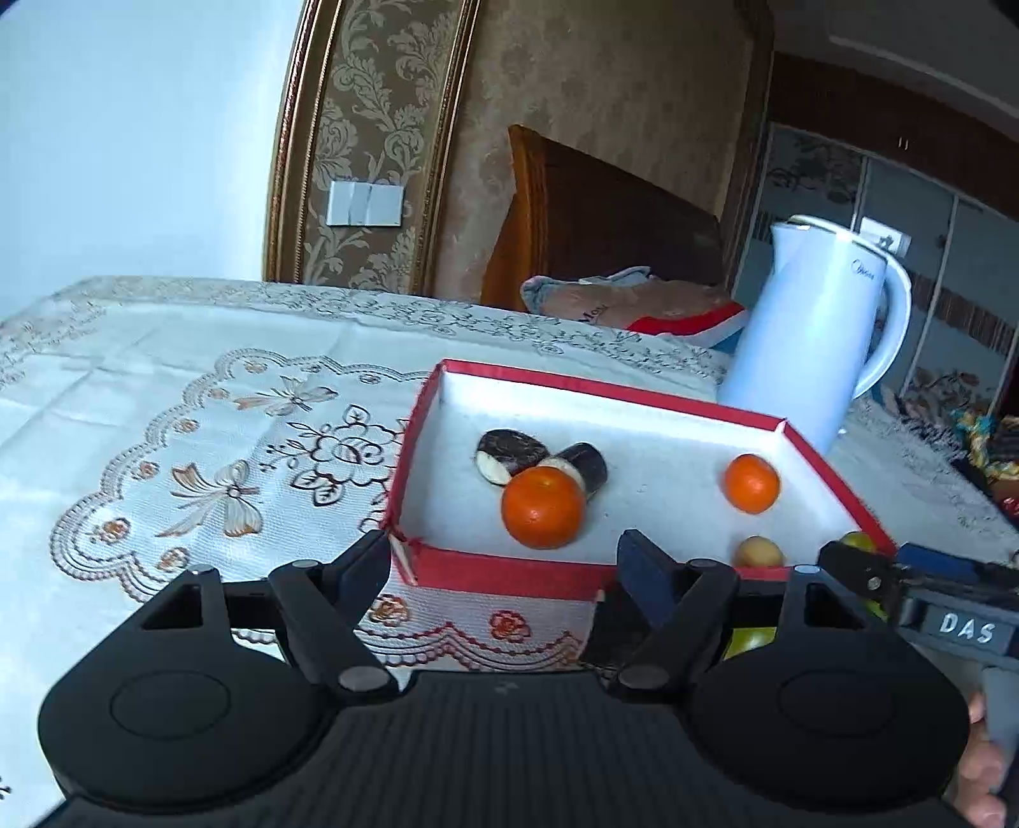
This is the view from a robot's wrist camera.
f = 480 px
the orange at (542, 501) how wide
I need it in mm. 42 millimetres
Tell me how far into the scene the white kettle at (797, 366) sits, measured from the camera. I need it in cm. 40.5 centimetres
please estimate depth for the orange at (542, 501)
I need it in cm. 23.1 centimetres
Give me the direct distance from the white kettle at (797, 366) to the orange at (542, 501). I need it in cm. 33.5 centimetres
